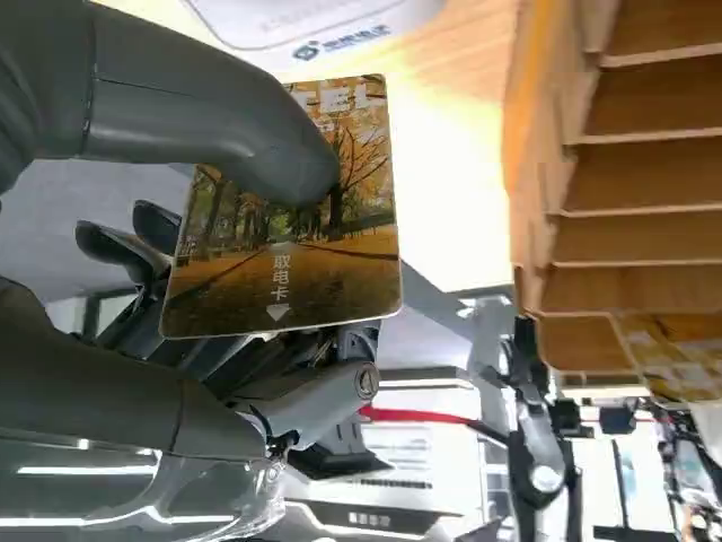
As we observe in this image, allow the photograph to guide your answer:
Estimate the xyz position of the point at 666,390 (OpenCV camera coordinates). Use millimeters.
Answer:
(106, 42, 175)

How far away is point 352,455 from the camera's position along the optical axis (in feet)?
4.469

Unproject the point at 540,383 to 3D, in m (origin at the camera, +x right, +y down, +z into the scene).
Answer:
(0.662, 0.415, 1.837)

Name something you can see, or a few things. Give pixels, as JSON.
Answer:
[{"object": "card", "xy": [284, 216]}]

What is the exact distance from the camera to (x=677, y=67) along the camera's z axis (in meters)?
0.146

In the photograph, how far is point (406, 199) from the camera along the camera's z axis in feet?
1.243

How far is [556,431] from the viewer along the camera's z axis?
1782 millimetres

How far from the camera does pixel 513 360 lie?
6.186 ft

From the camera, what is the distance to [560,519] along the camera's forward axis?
5.454 ft

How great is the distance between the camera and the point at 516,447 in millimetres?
1821

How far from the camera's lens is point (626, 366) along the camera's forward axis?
0.212 metres
